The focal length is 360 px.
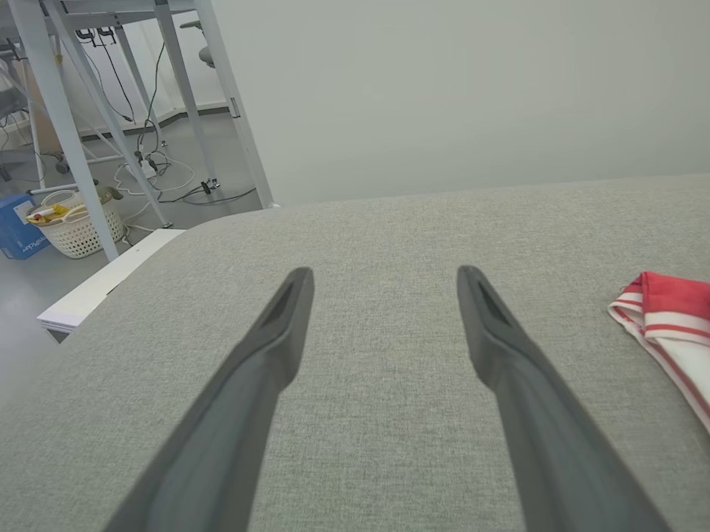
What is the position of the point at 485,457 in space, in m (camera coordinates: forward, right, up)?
(0.178, 0.065, -0.096)

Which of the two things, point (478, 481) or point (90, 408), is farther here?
point (90, 408)

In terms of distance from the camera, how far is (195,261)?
0.394 meters

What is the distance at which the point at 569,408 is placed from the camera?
0.202ft

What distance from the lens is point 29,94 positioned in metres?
1.957

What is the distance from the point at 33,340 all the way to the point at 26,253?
611 mm

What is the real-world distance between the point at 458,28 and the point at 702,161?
466 mm

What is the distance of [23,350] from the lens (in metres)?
0.962

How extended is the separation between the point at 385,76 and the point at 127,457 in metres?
0.578

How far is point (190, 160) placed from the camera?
1980 mm

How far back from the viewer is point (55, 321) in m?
0.685

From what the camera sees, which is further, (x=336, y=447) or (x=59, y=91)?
(x=59, y=91)

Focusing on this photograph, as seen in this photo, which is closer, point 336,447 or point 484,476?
point 484,476

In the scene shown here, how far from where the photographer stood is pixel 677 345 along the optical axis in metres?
0.186

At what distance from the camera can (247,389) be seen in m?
0.070

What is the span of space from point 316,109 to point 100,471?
575 mm

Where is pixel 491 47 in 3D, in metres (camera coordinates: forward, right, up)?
(0.514, 0.205, 0.329)

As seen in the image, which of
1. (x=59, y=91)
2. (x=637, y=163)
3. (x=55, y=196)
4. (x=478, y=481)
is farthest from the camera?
(x=55, y=196)

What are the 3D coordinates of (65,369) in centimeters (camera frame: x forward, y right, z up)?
(29.9, -23.7, -8.5)

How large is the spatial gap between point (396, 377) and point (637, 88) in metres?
0.600

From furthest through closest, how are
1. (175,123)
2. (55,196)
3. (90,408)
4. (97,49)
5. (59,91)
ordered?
(175,123)
(97,49)
(55,196)
(59,91)
(90,408)

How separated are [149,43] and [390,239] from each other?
281.7cm

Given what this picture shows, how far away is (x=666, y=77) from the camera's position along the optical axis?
48.9 centimetres
